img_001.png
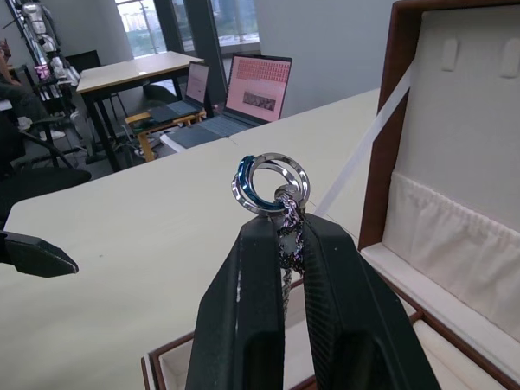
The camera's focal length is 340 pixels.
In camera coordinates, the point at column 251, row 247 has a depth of 2.9 inches.
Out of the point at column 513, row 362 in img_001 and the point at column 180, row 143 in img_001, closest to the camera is the point at column 513, row 362 in img_001.
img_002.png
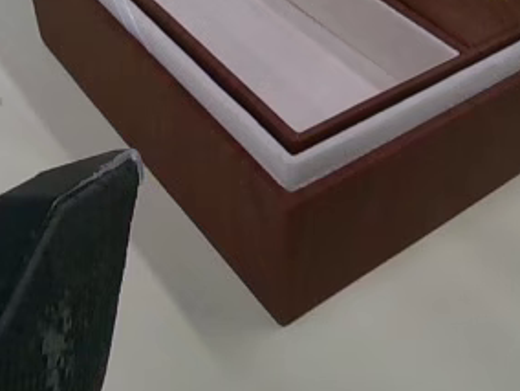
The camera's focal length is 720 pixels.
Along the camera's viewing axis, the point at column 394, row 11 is 8.6 inches out.
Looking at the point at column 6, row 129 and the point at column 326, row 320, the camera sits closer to the point at column 326, row 320.
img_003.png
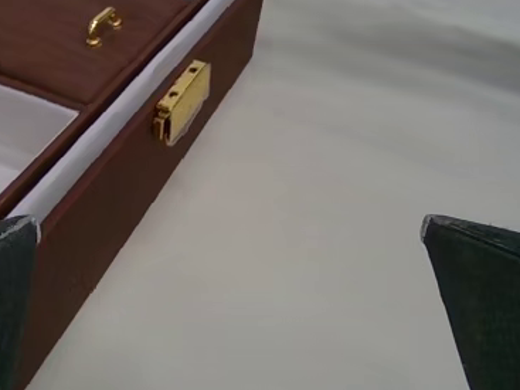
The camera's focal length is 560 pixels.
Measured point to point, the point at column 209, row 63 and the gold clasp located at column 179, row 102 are 1.8 inches apart.
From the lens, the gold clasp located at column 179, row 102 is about 7.4 inches away.
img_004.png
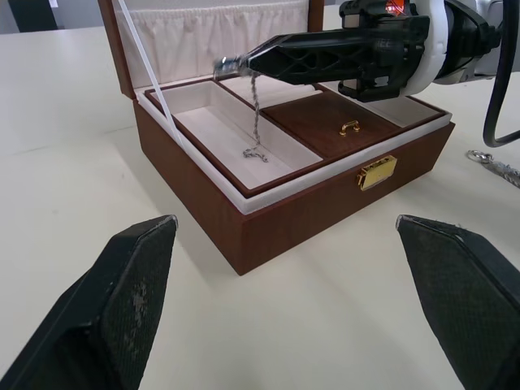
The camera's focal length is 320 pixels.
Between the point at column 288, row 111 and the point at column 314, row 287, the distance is 5.5 inches.
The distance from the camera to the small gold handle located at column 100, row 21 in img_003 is 7.3 inches.
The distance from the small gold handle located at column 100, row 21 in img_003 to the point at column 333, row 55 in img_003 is 6.5 inches.
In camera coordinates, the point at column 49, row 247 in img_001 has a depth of 8.5 inches.
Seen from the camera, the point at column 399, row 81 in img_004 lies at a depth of 8.0 inches.
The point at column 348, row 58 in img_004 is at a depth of 7.3 inches.
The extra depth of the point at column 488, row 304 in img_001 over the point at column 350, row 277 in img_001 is 5.1 inches.
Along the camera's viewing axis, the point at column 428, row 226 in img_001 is 8.9 inches out.
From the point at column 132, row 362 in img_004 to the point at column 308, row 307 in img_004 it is 5.5 inches.
